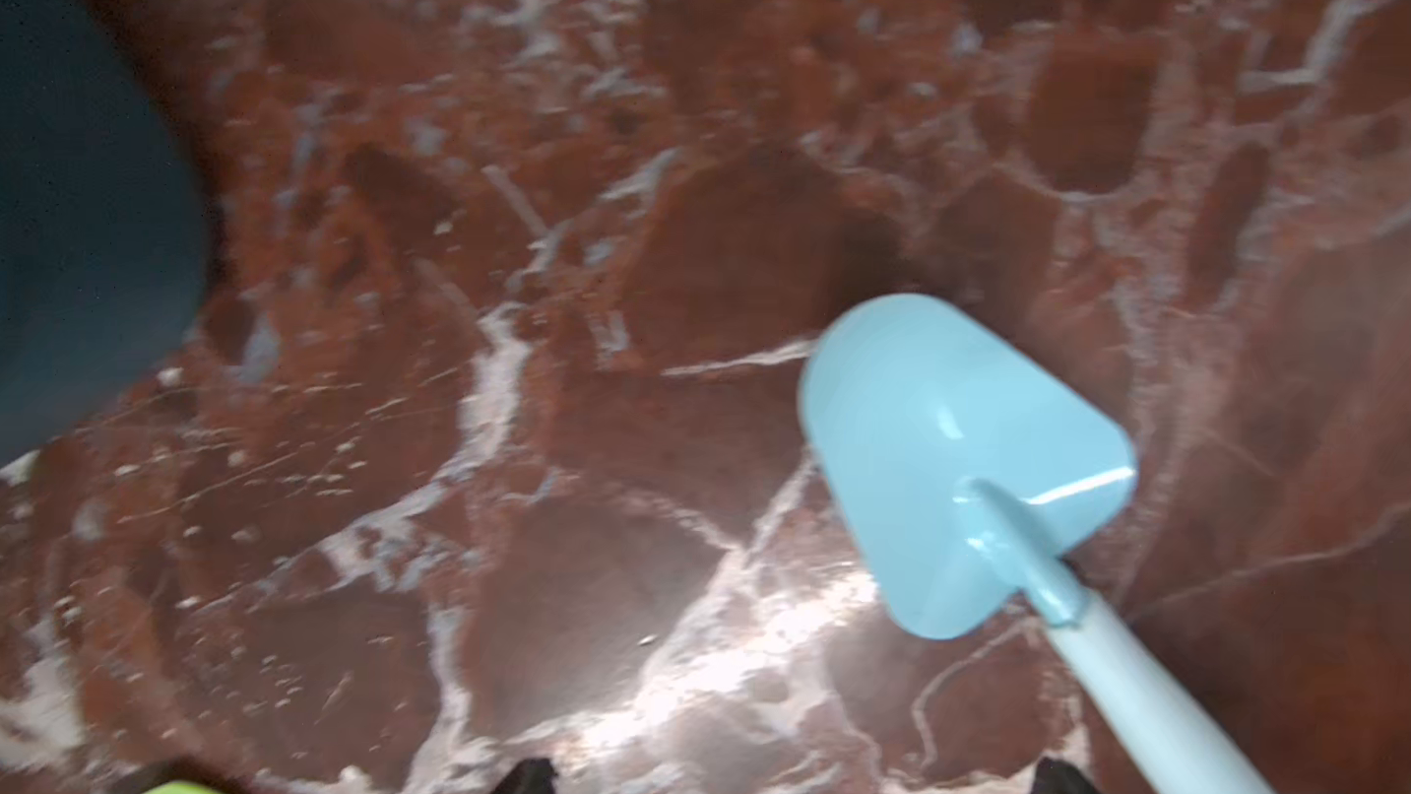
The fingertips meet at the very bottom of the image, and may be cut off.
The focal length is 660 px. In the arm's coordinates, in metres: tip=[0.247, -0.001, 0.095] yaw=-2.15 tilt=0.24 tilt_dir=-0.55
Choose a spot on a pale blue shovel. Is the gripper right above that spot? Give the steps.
Pale blue shovel: at (978, 468)
Going straight down, the gripper lands at: (798, 523)
Error right in the picture ≈ 0.046 m
Error up in the picture ≈ 0.019 m
Picture right, in the arm's axes = (cos(yaw), sin(yaw)) = (cos(-2.15), sin(-2.15)) = (-0.547, -0.837)
Picture up, in the arm's axes = (-sin(yaw), cos(yaw)) = (0.837, -0.547)
Move = error right × picture right + error up × picture up = 0.046 × (-0.547, -0.837) + 0.019 × (0.837, -0.547) = (-0.009, -0.049) m
New position = tip + move = (0.247, -0.001) + (-0.009, -0.049) = (0.238, -0.050) m
Distance to move = √((-0.009)² + (-0.049)²) = 0.050 m
Lined up (within 0.02 m)? 0.050 ≥ 0.02, so no
